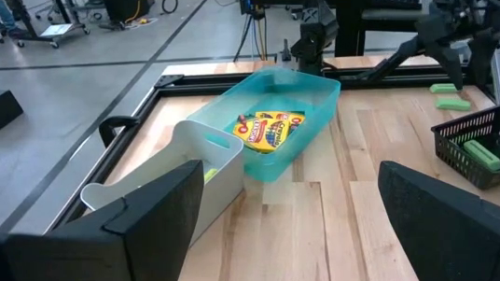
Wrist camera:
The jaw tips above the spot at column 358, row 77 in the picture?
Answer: No.
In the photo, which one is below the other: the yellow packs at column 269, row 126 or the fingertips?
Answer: The fingertips.
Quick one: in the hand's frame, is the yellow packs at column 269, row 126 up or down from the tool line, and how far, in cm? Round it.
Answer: Down by 14 cm.
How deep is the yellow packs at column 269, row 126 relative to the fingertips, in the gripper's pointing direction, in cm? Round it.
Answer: 42 cm.
